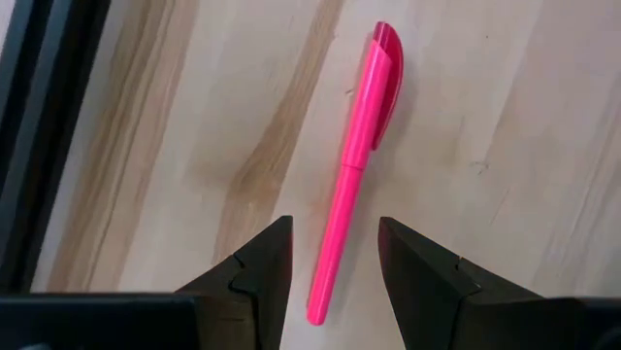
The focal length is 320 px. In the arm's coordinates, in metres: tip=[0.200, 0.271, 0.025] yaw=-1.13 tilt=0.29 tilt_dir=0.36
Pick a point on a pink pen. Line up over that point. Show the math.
Pink pen: at (354, 167)
Where the gripper would land: (333, 216)
Error right in the picture ≈ 0.009 m
Error up in the picture ≈ 0.022 m
Picture right, in the arm's axes = (cos(yaw), sin(yaw)) = (cos(-1.13), sin(-1.13)) = (0.427, -0.904)
Picture up, in the arm's axes = (-sin(yaw), cos(yaw)) = (0.904, 0.427)
Move = error right × picture right + error up × picture up = 0.009 × (0.427, -0.904) + 0.022 × (0.904, 0.427) = (0.024, 0.001) m
Target = tip + move = (0.200, 0.271) + (0.024, 0.001) = (0.224, 0.272) m
Length of the move = √(0.024² + 0.001²) = 0.024 m
Lined up already (within 0.02 m)? 0.024 ≥ 0.02, so no
